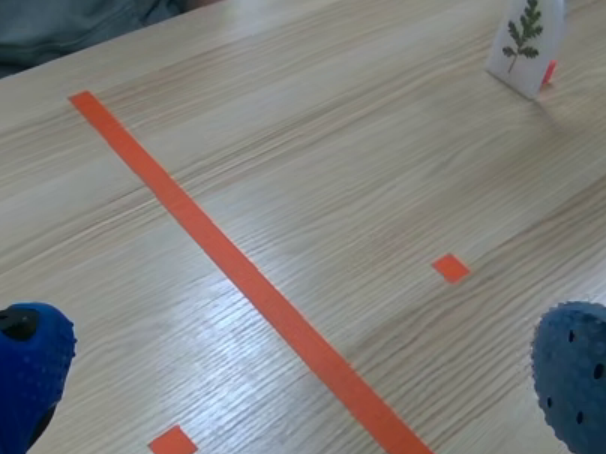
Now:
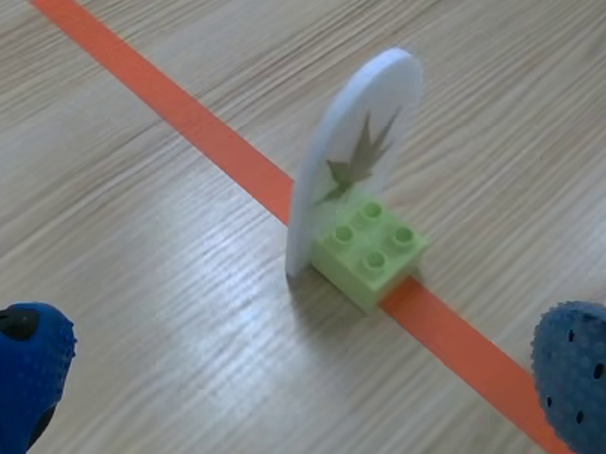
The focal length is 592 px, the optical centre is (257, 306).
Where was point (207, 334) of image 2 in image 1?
[151, 318]
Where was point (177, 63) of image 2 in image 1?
[162, 150]
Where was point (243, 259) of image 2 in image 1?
[182, 276]
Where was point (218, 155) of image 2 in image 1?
[178, 211]
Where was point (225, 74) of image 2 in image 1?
[192, 160]
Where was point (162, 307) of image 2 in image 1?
[126, 300]
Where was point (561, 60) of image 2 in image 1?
[416, 173]
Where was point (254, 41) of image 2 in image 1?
[216, 140]
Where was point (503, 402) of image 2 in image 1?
[325, 373]
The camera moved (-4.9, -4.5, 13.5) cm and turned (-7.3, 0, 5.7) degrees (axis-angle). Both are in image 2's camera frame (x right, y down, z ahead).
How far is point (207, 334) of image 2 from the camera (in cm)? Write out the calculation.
Match in image 1: (151, 318)
Lens distortion: small
Corrected for the turn = (151, 318) rotated by (7.3, 0, -5.7) degrees = (148, 253)
Parallax in y = 253 − 334 = -81 px
Pixels from centre = 253 − 306 = -53 px
Depth = (focal length × move down − pixels from centre × move ahead) ÷ parallax = (592 × (-4.5) − (-53) × 13.5) ÷ (-81) = (-2664 − (-715.5)) ÷ (-81) = -1948.5 ÷ (-81) = 24.1 cm
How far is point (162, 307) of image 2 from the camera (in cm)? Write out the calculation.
Match in image 1: (126, 300)
Lens distortion: small
Corrected for the turn = (126, 300) rotated by (7.3, 0, -5.7) degrees = (121, 237)
Parallax in y = 237 − 307 = -70 px
Pixels from centre = 237 − 306 = -69 px
Depth = (focal length × move down − pixels from centre × move ahead) ÷ parallax = (592 × (-4.5) − (-69) × 13.5) ÷ (-70) = (-2664 − (-931.5)) ÷ (-70) = -1732.5 ÷ (-70) = 24.8 cm
